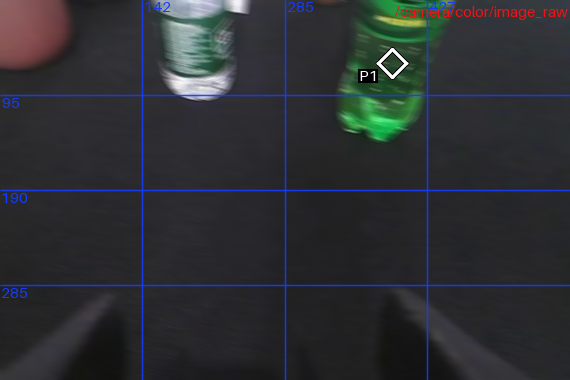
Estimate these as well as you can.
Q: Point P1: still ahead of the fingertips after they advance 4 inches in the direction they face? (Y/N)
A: Y.
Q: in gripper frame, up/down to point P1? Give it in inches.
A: 1.5 inches up.
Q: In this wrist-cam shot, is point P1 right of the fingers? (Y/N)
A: Y.
